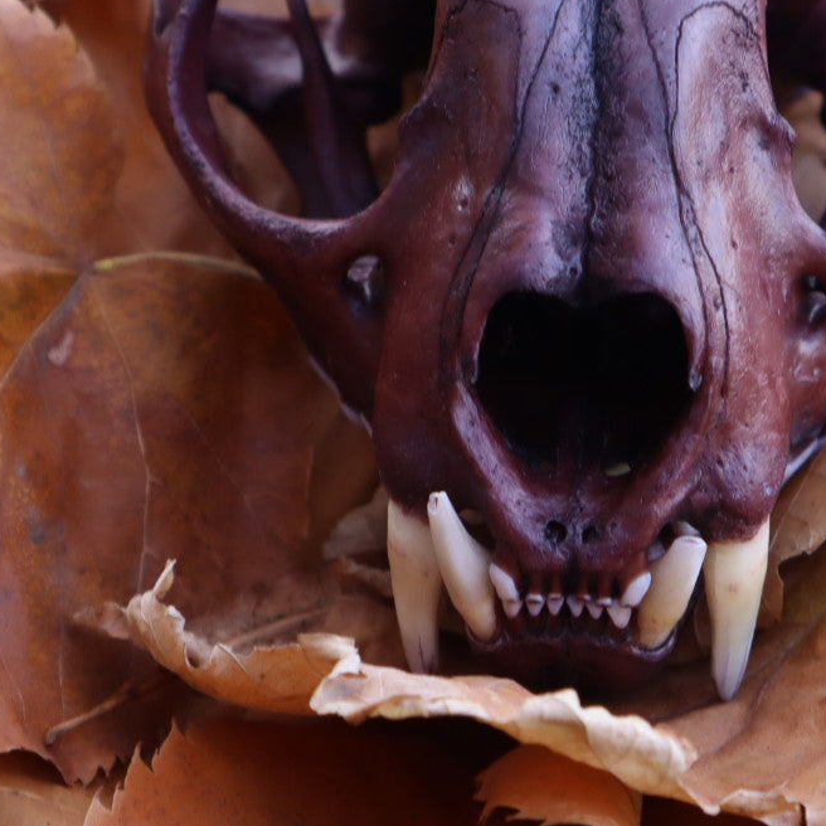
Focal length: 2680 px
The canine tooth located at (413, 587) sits 0.230 m from the camera.
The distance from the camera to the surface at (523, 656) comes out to 0.228 m.
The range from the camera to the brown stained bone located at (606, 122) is 0.224 m.
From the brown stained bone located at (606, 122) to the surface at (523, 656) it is 0.046 m.
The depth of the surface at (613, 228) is 0.221 m.
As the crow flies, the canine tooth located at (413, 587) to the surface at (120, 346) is 0.047 m.
